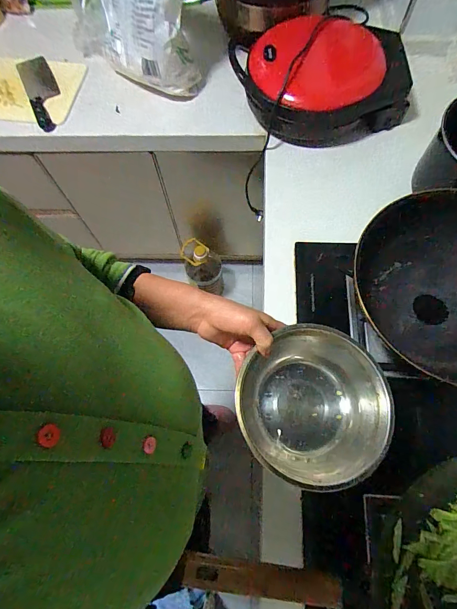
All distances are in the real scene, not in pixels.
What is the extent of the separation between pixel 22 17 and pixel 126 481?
138.7 cm

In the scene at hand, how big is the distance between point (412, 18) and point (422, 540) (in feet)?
3.656

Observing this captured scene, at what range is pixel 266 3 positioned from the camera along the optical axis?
0.867 metres

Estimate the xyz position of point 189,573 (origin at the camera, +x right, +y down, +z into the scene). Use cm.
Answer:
(-4.2, 29.0, 35.5)

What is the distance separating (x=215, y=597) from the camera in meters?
1.071

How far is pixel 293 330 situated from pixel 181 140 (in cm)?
65.4

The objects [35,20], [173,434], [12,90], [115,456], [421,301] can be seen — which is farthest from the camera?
[35,20]

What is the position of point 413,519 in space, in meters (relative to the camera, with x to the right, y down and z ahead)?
(0.257, 0.300, 0.465)

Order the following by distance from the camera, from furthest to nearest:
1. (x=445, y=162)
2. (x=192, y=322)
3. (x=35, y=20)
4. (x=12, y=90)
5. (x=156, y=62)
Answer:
1. (x=35, y=20)
2. (x=12, y=90)
3. (x=156, y=62)
4. (x=445, y=162)
5. (x=192, y=322)

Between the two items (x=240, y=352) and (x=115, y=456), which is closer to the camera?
(x=115, y=456)

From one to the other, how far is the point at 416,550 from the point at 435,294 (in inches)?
15.40

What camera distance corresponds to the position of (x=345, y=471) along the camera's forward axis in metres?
0.389

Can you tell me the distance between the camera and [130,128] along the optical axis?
0.875 metres

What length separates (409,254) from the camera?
609 millimetres

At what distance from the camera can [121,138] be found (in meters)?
0.873

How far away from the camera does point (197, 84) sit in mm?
878

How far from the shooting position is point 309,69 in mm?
750

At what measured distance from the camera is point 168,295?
16.78 inches

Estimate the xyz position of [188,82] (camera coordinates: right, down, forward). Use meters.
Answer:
(-0.101, -0.558, 0.876)

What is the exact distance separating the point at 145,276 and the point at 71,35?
969mm

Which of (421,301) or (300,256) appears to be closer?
(421,301)

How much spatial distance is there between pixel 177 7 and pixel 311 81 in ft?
1.078
